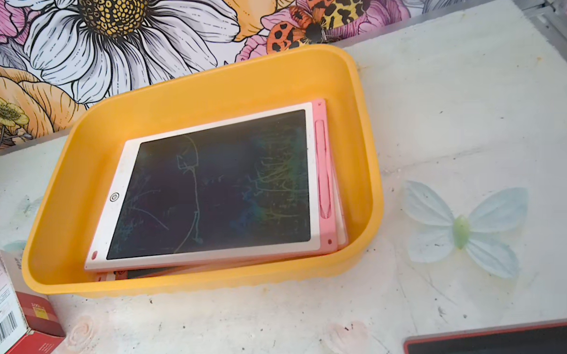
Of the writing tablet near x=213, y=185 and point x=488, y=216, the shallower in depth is point x=488, y=216.
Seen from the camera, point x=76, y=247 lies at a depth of 35 centimetres.
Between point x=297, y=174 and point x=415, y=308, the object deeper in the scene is point x=297, y=174.
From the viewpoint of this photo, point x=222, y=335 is 29 centimetres away.
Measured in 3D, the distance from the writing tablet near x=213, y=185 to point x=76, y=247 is 18 centimetres.
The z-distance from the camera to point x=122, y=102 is 42 centimetres.
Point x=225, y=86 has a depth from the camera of 40 centimetres.
